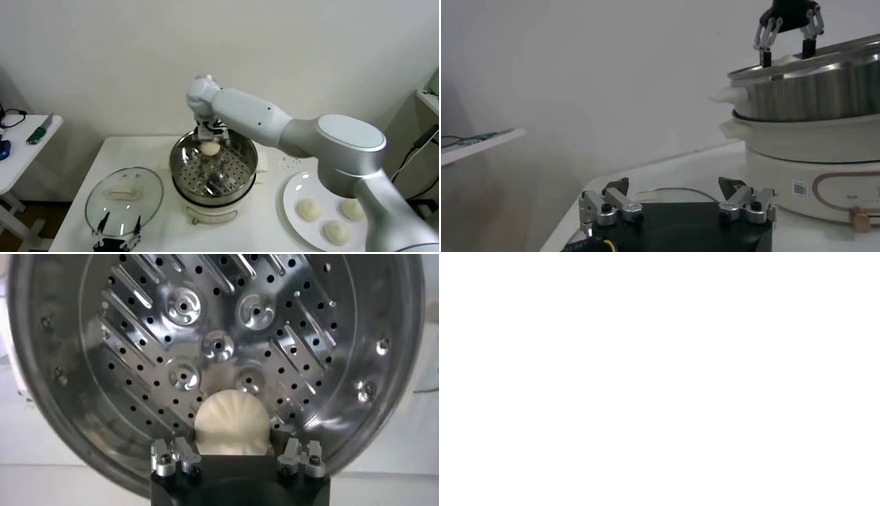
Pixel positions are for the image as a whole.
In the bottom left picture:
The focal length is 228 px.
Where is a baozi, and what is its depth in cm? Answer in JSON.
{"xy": [231, 422], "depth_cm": 23.4}
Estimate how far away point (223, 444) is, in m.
0.231
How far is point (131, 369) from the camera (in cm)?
25.0
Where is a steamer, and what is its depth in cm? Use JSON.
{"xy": [40, 357], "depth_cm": 18.4}
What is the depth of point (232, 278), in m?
0.213
